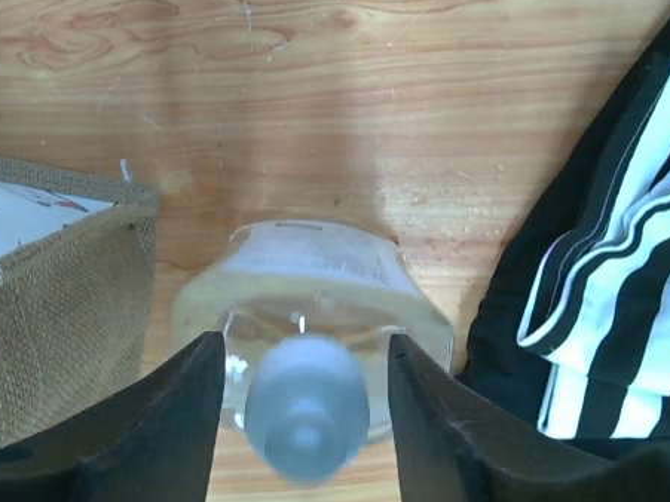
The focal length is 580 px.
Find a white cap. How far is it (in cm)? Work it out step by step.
Location: (306, 404)
Edges: (306, 336), (306, 481)
Size in the image = 481 - 336 = 145 px
Actual size ~ 3.6 cm
Depth = focal length * actual size / size in the image = 580 * 3.6 / 145 = 14.4 cm
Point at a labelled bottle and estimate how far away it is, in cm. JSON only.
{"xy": [306, 299], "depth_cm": 17.9}
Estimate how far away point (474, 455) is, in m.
0.073
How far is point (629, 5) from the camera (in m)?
0.278
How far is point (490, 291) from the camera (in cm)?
30.5
